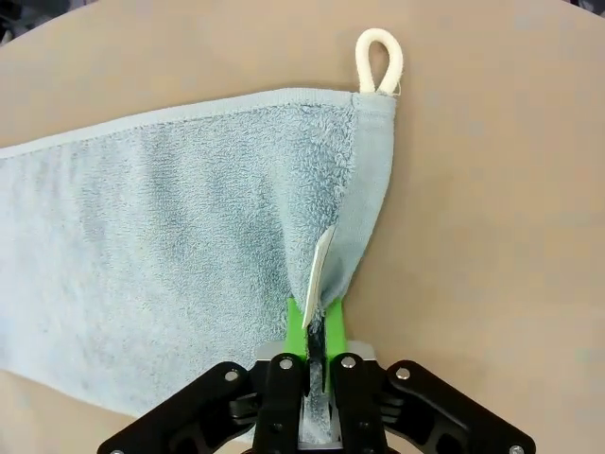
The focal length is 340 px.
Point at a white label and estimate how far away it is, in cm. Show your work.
Pixel: (319, 263)
Endpoints: (305, 329), (327, 228)
Apparent span = sqrt((327 - 305)^2 + (329 - 228)^2) = 103 px
True span: about 3.9 cm
Depth = focal length * true span / apparent span = 340 * 3.9 / 103 = 12.9 cm
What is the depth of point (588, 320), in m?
0.14
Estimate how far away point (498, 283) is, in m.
0.14
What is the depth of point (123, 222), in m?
0.17
